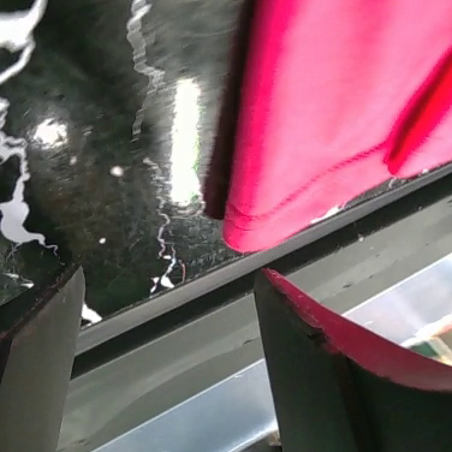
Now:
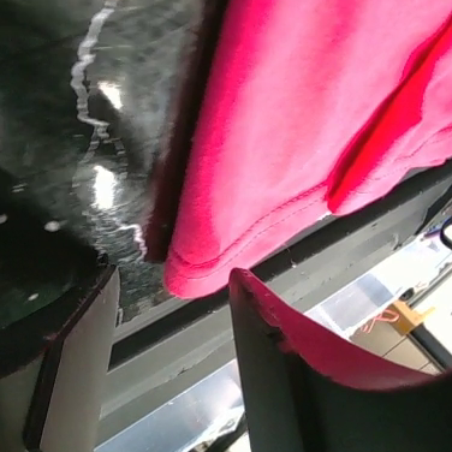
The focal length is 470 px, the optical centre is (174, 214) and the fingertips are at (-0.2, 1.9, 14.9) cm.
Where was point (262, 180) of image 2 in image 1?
[316, 137]
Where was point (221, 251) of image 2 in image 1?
[275, 205]
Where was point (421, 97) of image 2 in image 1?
out of view
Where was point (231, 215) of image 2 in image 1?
[283, 169]
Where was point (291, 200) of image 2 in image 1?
[349, 160]
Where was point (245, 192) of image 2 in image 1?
[298, 148]
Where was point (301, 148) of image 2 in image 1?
[352, 103]
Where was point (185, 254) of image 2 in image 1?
[239, 205]
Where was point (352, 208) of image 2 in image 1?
[414, 170]
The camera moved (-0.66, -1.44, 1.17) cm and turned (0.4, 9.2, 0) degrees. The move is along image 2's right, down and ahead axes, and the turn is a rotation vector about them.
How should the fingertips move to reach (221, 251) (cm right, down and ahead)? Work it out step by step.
Match in image 1: (275, 205)
Lens distortion: small
Corrected for the turn = (275, 205) rotated by (-0.4, -9.2, 0) degrees = (198, 208)
Disparity in y = 208 - 251 = -43 px
Pixels from centre = 208 - 214 = -6 px
Depth = (focal length * move down - pixels from centre * move ahead) / disparity = (470 * (-1.44) - (-6) * 1.17) / (-43) = (-676.8 - (-7.02)) / (-43) = -669.78 / (-43) = 15.6 cm
Right of the camera = (x - centre x) * depth / focal length = (221 - 174) * 15.6 / 470 = 1.6 cm
Down from the camera = (y - centre y) * depth / focal length = (251 - 214) * 15.6 / 470 = 1.2 cm
Offset = (right, down, depth) - fingertips = (1.6, 1.2, 15.6) - (-0.2, 1.9, 14.9) = (1.8, -0.7, 0.7) cm
Between the fingers? maybe
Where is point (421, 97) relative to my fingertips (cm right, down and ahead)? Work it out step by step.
Match in image 1: out of view, so can't triangulate
Depth by eye ≈ 16.1 cm
Right of the camera = (x - centre x) * depth / focal length = (421 - 174) * 16.1 / 470 = 8.5 cm
Down from the camera = (y - centre y) * depth / focal length = (97 - 214) * 16.1 / 470 = -4.0 cm
Offset = (right, down, depth) - fingertips = (8.5, -4.0, 16.1) - (-0.2, 1.9, 14.9) = (8.7, -5.9, 1.2) cm
Between the fingers? no
